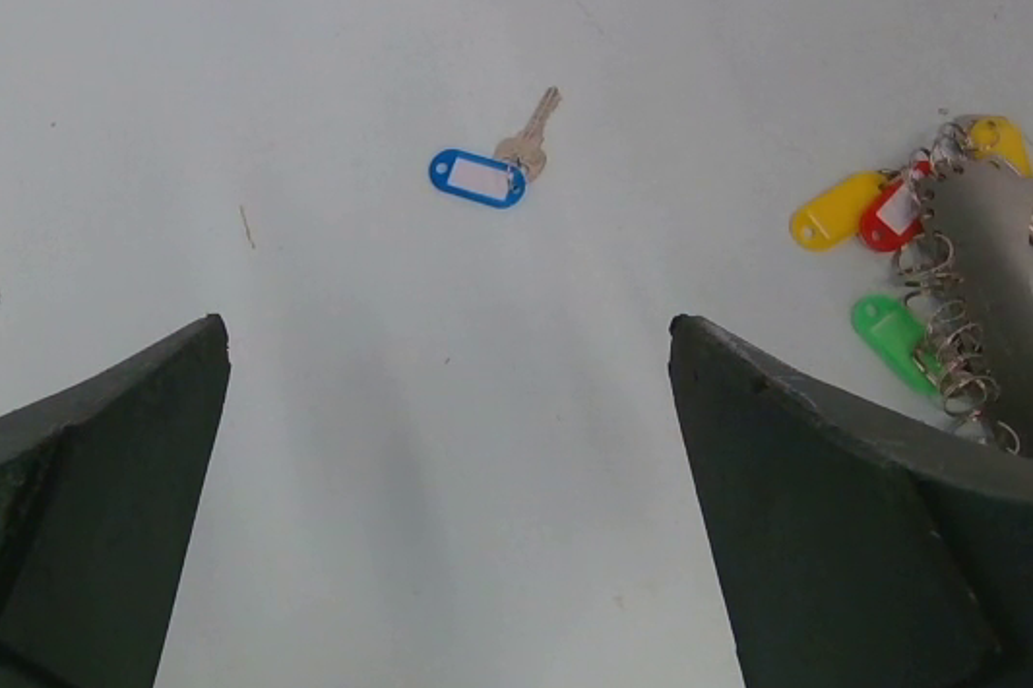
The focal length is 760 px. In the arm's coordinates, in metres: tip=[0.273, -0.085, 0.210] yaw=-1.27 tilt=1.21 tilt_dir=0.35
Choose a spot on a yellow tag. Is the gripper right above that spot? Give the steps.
Yellow tag: at (828, 219)
Going straight down, the gripper lands at: (519, 426)
Error right in the picture ≈ 0.143 m
Error up in the picture ≈ 0.087 m
Picture right, in the arm's axes = (cos(yaw), sin(yaw)) = (cos(-1.27), sin(-1.27)) = (0.296, -0.955)
Picture up, in the arm's axes = (-sin(yaw), cos(yaw)) = (0.955, 0.296)
Move = error right · picture right + error up · picture up = 0.143 · (0.296, -0.955) + 0.087 · (0.955, 0.296) = (0.125, -0.111) m
Goal = tip + move = (0.273, -0.085) + (0.125, -0.111) = (0.398, -0.196) m
Length of the move = √(0.125² + (-0.111)²) = 0.167 m
Lined up (within 0.02 m)? 0.167 ≥ 0.02, so no
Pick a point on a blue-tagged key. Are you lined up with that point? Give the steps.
Blue-tagged key: at (483, 181)
Going straight down, the gripper lands at: (519, 426)
Error right in the picture ≈ -0.013 m
Error up in the picture ≈ 0.115 m
Picture right, in the arm's axes = (cos(yaw), sin(yaw)) = (cos(-1.27), sin(-1.27)) = (0.296, -0.955)
Picture up, in the arm's axes = (-sin(yaw), cos(yaw)) = (0.955, 0.296)
Move = error right · picture right + error up · picture up = -0.013 · (0.296, -0.955) + 0.115 · (0.955, 0.296) = (0.106, 0.046) m
Goal = tip + move = (0.273, -0.085) + (0.106, 0.046) = (0.379, -0.039) m
Length of the move = √(0.106² + 0.046²) = 0.116 m
Lined up (within 0.02 m)? 0.116 ≥ 0.02, so no
